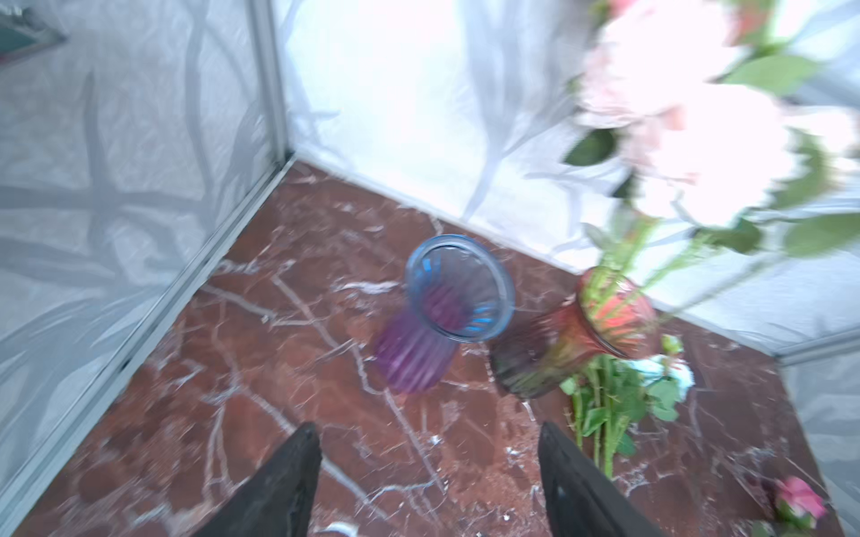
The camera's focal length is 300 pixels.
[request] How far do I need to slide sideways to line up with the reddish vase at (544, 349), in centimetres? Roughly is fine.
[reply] Right 15 centimetres
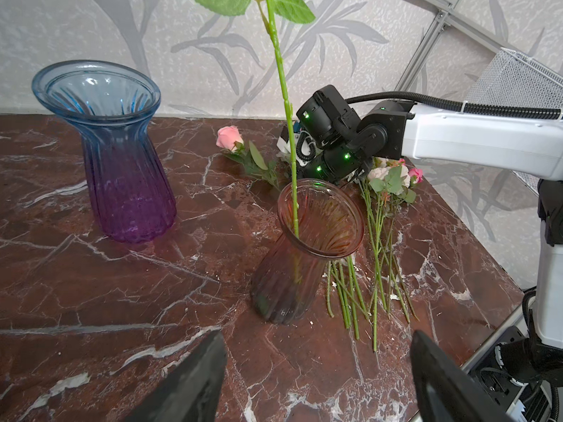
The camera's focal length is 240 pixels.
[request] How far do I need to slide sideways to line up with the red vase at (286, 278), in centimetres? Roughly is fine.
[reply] Left 4 centimetres
